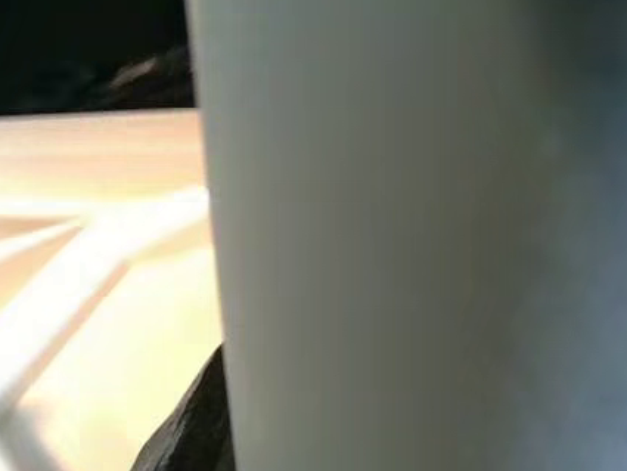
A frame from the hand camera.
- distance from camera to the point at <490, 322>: 5.1 cm
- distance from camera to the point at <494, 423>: 5.3 cm
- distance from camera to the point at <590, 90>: 4.5 cm
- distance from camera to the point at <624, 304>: 4.9 cm
